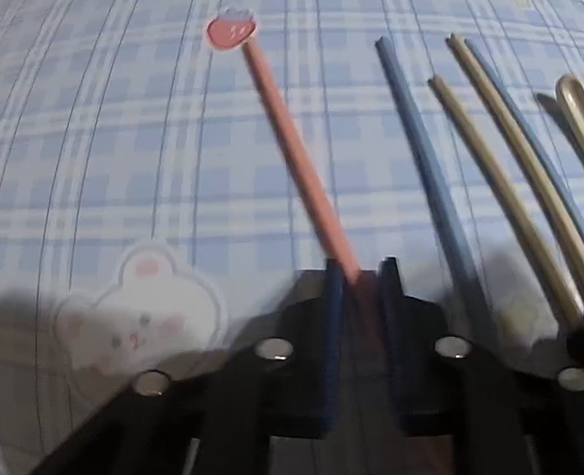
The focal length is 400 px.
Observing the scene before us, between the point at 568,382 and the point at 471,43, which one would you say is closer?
the point at 568,382

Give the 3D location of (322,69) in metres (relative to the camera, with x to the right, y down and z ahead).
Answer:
(0.012, -0.073, 0.162)

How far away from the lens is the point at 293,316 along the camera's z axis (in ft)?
0.331

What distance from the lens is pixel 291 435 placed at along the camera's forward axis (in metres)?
0.074

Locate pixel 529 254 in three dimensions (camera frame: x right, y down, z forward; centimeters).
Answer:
(8.9, 0.9, 13.2)

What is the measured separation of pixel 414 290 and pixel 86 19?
0.716 ft

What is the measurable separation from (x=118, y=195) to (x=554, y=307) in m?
0.172

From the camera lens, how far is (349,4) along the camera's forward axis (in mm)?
176

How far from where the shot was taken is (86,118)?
6.22 inches

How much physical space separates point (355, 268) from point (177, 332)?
0.211 ft

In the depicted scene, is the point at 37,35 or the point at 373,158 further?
the point at 37,35

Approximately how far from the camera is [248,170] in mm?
147

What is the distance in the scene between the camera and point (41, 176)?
0.490ft

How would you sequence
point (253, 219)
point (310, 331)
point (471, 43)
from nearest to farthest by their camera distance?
point (310, 331), point (253, 219), point (471, 43)

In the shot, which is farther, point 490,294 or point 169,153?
point 169,153

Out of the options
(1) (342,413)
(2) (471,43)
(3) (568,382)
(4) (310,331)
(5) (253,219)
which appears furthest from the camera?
(2) (471,43)

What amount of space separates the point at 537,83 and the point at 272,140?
0.438 feet

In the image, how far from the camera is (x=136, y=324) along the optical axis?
13.0cm

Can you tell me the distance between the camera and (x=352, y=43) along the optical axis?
16.7 centimetres

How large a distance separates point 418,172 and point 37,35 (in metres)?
0.226

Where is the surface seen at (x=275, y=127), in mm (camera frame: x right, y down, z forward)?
(-7, -43, 153)

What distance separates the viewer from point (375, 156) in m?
0.147

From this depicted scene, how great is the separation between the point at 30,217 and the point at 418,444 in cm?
16.9
